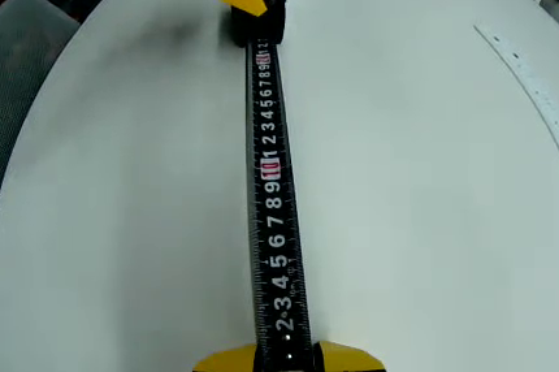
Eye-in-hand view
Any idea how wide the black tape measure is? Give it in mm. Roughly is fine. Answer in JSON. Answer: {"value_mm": 22}
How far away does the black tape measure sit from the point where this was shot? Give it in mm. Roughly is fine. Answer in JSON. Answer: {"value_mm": 116}
